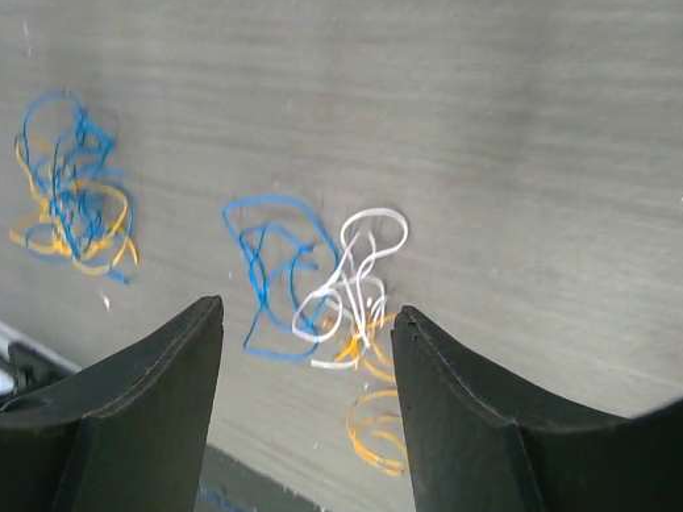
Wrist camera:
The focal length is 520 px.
What distance is the spot at pixel (1,30) from the camera at? In centimetres, please.
42.8
I want to know how far the spot at pixel (278,215) is from the spot at pixel (55,228). In centimetres, please.
25.6
What distance separates the spot at pixel (521,24) from the camera? In centimetres, please.
23.8
Estimate the distance between the camera and the spot at pixel (673,333). In centimetres, please.
24.7
In this picture, how far from the camera is the spot at pixel (55,228)? In centimetres, please.
46.4
What is the Euclidean distance between the spot at pixel (233,381) and the spot at pixel (673,333)? In centimetres, please.
30.1
